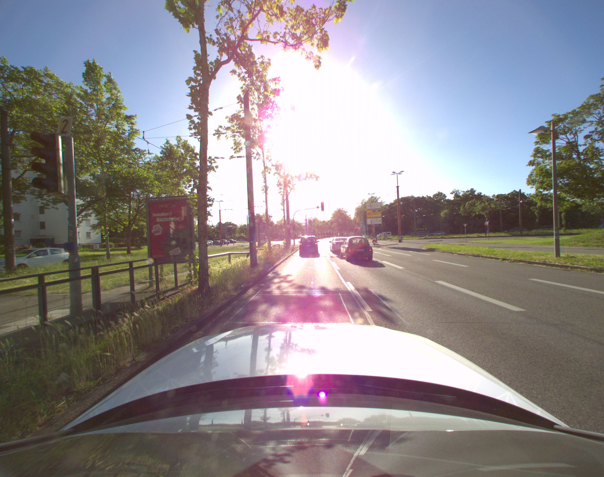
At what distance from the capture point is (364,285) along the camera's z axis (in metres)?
7.01

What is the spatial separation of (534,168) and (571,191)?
201 inches

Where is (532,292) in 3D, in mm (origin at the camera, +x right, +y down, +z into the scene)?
(5691, 1380, 5678)

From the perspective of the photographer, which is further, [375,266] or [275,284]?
[375,266]

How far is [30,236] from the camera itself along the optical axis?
1511 inches

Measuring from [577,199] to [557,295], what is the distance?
26.1 metres

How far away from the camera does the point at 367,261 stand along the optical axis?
13.1 metres

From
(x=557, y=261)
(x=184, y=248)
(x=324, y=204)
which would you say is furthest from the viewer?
(x=324, y=204)

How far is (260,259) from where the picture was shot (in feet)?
40.0

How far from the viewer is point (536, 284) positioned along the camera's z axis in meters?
6.59

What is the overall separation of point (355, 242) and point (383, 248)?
11.8 meters

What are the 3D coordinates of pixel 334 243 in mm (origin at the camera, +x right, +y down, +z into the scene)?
(2485, 577, 20125)

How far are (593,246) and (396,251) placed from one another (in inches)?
465

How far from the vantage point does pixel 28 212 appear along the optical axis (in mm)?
38105

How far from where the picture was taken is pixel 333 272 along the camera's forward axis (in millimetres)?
9672

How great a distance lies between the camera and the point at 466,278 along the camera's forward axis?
7.66 meters

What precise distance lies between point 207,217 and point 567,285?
32.4 ft

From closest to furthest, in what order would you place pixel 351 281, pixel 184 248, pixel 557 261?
pixel 184 248 → pixel 351 281 → pixel 557 261

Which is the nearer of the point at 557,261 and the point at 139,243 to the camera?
the point at 557,261

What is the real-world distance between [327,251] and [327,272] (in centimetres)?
1245

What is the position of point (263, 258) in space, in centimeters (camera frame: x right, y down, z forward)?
(-229, 110, 1201)

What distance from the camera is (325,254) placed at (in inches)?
748

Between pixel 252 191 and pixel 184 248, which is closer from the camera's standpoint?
pixel 184 248
